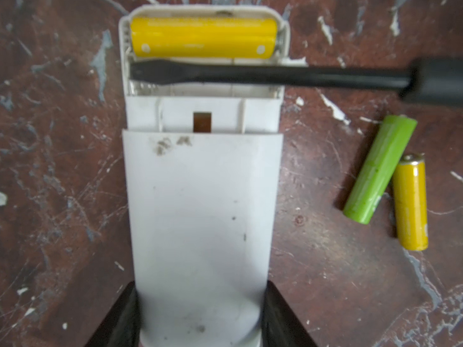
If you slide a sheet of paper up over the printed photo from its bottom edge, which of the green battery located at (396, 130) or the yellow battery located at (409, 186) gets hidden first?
the yellow battery
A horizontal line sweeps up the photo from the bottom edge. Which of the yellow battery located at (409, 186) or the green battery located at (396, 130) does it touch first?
the yellow battery
